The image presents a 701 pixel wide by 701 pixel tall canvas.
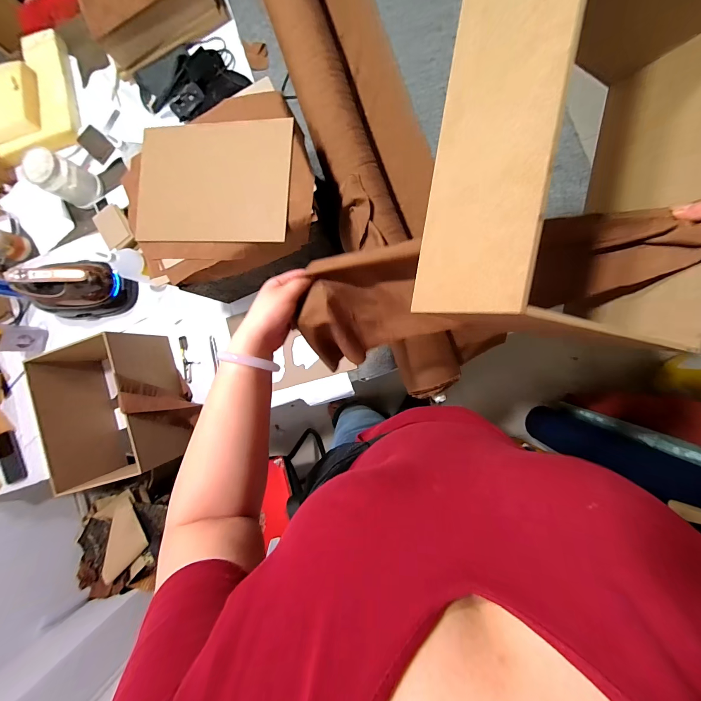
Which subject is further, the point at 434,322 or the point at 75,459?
the point at 75,459

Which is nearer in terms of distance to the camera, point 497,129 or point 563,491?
point 563,491

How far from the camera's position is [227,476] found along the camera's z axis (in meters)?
0.366

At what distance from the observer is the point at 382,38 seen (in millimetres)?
817

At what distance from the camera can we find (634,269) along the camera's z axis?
12.73 inches

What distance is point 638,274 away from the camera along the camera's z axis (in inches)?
12.67

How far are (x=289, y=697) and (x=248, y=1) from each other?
143.5 centimetres

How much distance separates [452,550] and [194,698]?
16.2cm

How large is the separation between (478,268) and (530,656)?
0.237 meters

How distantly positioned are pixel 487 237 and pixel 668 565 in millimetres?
225

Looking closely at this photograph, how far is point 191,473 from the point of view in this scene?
36.1 centimetres

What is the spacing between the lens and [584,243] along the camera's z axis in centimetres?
34.1

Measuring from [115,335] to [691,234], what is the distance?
3.356 ft

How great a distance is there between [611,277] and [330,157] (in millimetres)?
637

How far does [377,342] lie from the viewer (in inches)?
20.15

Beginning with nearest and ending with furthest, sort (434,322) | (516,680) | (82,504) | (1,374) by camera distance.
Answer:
1. (516,680)
2. (434,322)
3. (1,374)
4. (82,504)

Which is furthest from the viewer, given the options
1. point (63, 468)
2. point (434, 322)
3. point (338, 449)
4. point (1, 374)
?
point (1, 374)

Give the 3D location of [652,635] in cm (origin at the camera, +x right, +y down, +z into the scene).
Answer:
(13.6, 12.8, 13.8)

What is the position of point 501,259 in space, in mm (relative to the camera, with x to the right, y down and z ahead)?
(110, -66, 223)

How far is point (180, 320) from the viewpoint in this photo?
36.04 inches

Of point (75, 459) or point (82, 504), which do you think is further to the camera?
point (82, 504)

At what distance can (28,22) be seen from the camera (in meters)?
1.254

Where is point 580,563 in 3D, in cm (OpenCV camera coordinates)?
(12.6, 11.7, 16.8)
